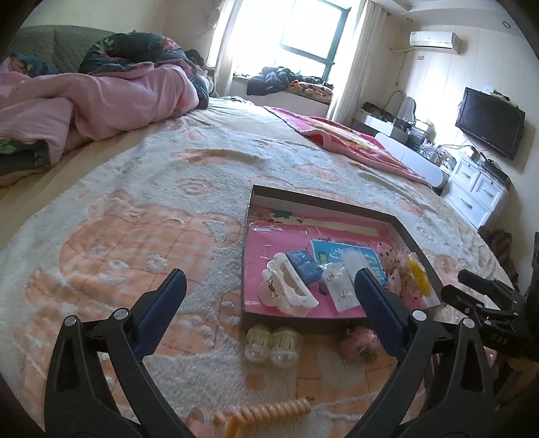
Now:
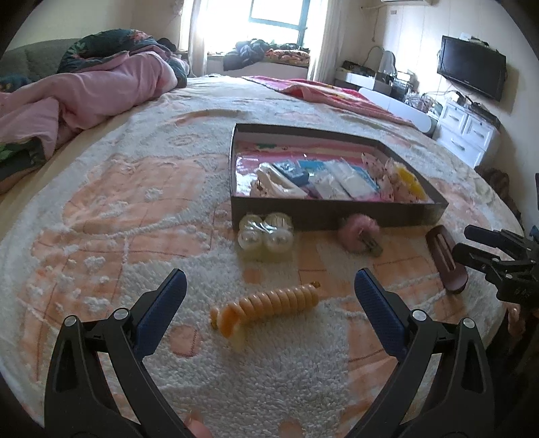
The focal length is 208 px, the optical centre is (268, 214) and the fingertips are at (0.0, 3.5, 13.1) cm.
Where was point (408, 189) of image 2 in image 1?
[415, 283]
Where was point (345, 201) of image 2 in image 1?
[353, 318]
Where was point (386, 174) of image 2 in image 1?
[398, 267]
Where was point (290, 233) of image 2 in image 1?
[295, 353]
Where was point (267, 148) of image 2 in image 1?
[282, 218]
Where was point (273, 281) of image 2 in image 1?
[272, 389]
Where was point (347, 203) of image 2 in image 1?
[355, 319]
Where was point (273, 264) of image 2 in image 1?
[274, 371]
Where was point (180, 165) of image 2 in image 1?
[188, 226]
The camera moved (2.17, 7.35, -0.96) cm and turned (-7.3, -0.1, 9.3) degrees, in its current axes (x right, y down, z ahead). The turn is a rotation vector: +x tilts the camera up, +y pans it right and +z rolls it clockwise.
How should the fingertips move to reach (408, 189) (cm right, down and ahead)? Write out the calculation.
Same point in image 1: (415, 283)
Lens distortion: too large to triangulate
Estimated depth ≈ 25.5 cm
Right of the camera ≈ 20.5 cm
Down from the camera ≈ -3.7 cm
Offset = (right, down, depth) - fingertips = (20.5, -3.7, 25.5) - (0.0, 3.5, 13.1) = (20.5, -7.2, 12.4) cm
Between the fingers? no
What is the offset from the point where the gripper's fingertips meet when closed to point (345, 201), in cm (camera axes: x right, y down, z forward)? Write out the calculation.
Same point in image 1: (353, 318)
Lens distortion: too large to triangulate
Estimated depth ≈ 18.4 cm
Right of the camera ≈ 7.1 cm
Down from the camera ≈ -1.2 cm
Offset = (right, down, depth) - fingertips = (7.1, -1.2, 18.4) - (0.0, 3.5, 13.1) = (7.1, -4.7, 5.3) cm
Between the fingers? no
